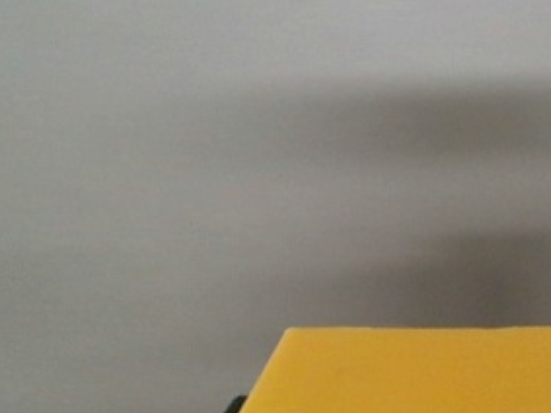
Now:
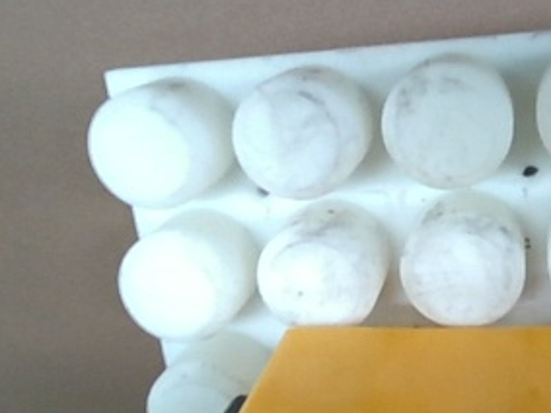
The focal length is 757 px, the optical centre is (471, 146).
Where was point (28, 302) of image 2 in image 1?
out of view
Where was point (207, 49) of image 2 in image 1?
out of view
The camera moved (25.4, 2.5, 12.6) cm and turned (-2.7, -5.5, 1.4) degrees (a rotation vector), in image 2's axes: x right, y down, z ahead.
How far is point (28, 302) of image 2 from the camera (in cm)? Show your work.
In image 1: out of view, so can't triangulate
Estimated depth ≈ 19.6 cm
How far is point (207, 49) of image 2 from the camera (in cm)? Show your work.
In image 1: out of view, so can't triangulate
Estimated depth ≈ 17.7 cm
